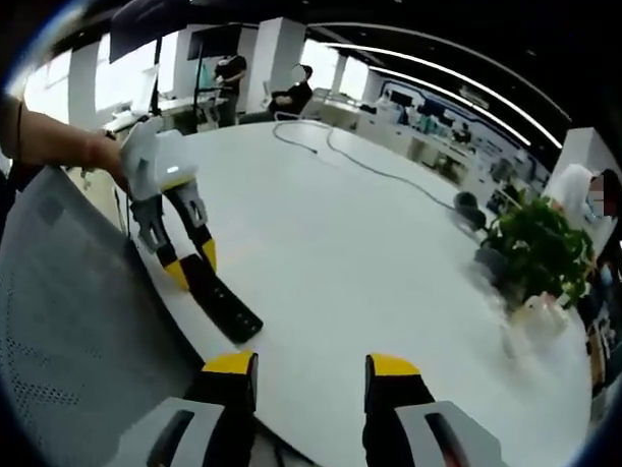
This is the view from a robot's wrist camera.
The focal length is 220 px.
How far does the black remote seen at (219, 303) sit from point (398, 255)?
Around 31.7 centimeters.
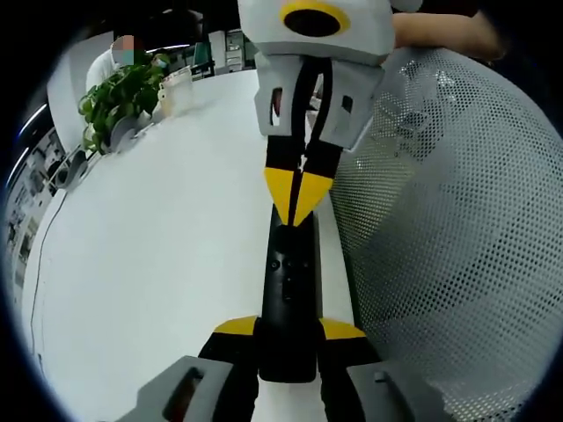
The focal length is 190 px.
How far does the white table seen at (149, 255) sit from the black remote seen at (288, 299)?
Around 15.0 centimeters.
